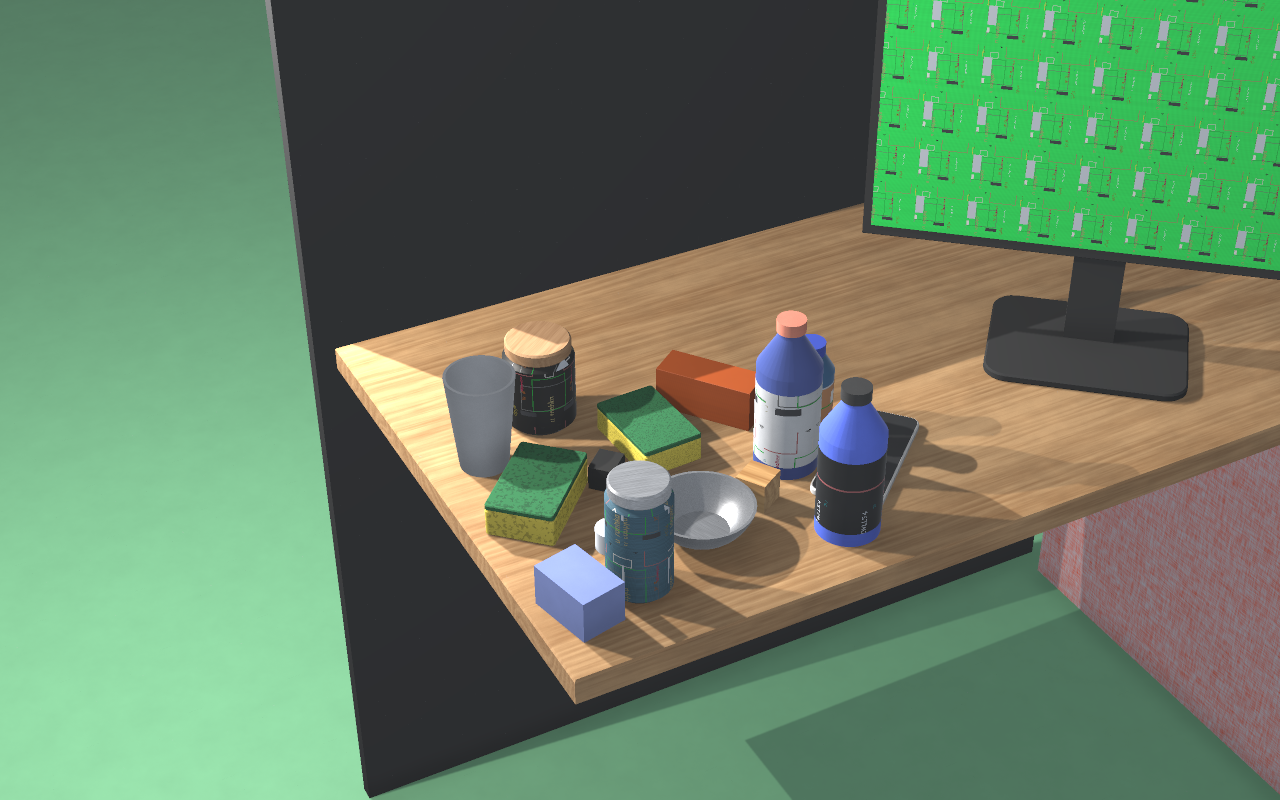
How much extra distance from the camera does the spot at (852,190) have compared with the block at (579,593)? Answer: 0.74 m.
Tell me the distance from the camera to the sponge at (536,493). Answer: 1.88 m.
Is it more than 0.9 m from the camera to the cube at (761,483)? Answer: Yep.
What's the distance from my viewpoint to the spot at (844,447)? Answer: 1.80 m.
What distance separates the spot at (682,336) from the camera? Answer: 2.18 m.
